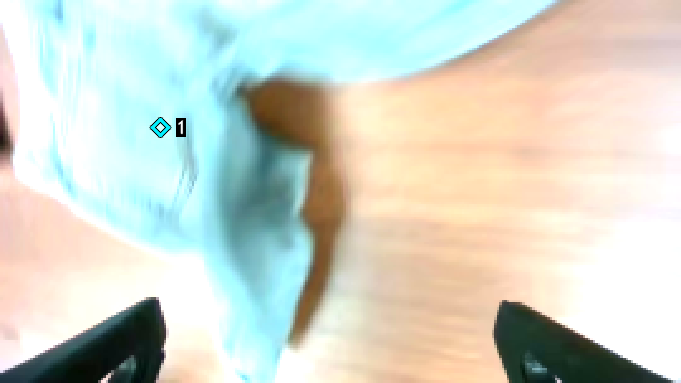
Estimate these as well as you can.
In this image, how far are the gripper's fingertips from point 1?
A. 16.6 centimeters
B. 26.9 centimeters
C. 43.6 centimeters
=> B. 26.9 centimeters
